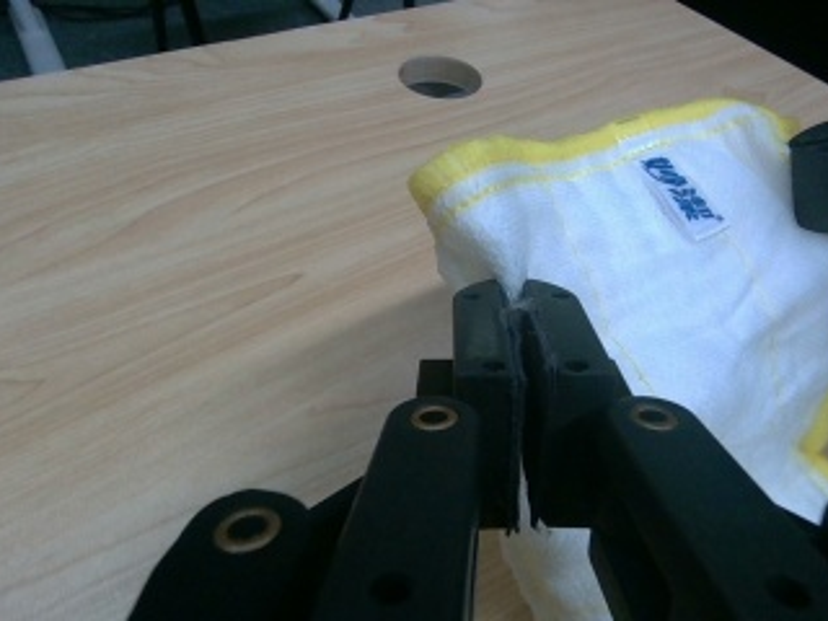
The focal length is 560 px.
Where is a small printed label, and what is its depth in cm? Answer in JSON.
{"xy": [689, 208], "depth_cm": 13.1}
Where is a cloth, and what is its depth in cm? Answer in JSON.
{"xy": [635, 213], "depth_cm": 12.5}
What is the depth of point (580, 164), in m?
0.127
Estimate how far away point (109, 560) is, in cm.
15.1
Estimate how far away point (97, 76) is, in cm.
29.4
